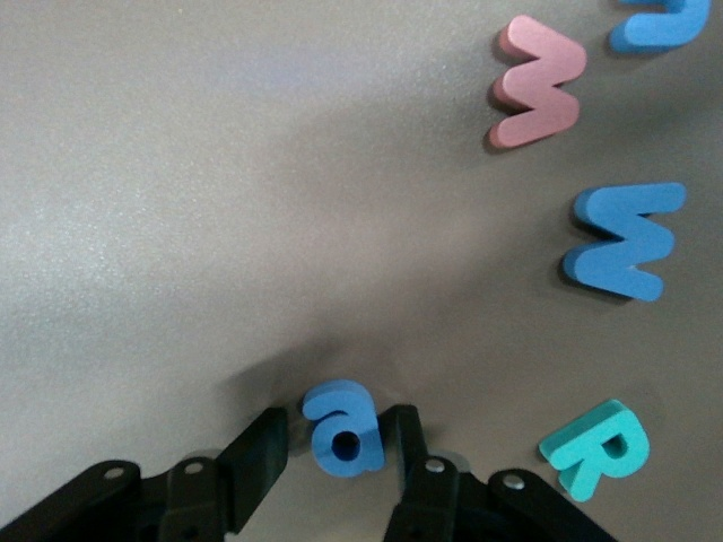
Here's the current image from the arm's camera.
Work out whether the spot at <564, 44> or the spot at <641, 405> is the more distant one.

The spot at <641, 405>.

